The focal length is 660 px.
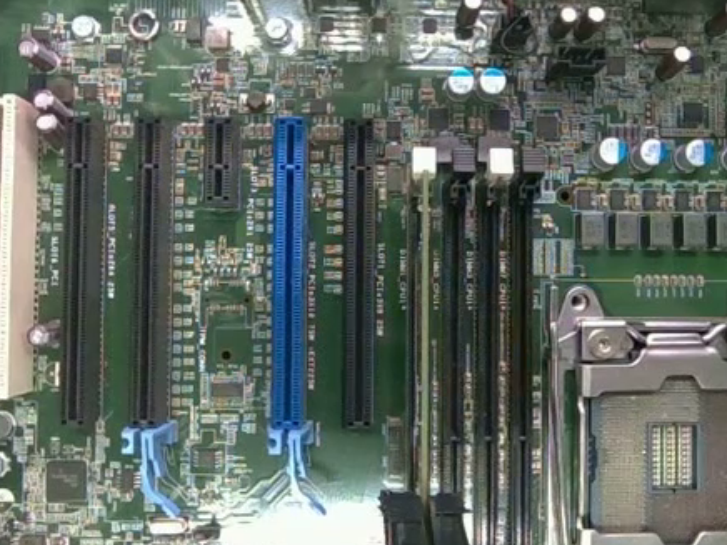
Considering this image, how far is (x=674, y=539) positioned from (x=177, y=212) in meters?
0.18

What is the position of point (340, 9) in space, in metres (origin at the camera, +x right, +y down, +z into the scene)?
(-0.007, -0.082, 0.204)

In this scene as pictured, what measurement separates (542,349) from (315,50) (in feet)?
0.38

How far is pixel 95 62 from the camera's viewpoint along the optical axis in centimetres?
20.5

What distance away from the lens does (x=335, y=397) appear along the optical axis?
200 millimetres

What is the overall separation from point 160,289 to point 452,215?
0.299ft

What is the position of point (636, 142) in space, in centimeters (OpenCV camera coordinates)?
(8.5, -4.1, 20.1)

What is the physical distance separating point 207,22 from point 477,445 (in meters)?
0.15

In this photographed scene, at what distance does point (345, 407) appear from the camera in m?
0.20

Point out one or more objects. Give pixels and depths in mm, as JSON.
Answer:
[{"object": "open CPU socket", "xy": [674, 447], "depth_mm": 195}]

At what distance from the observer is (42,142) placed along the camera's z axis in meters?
0.20

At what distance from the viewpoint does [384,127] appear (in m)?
0.20

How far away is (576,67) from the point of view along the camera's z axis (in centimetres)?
19.8

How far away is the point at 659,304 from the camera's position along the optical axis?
0.652 ft

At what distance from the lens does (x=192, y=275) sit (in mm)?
202
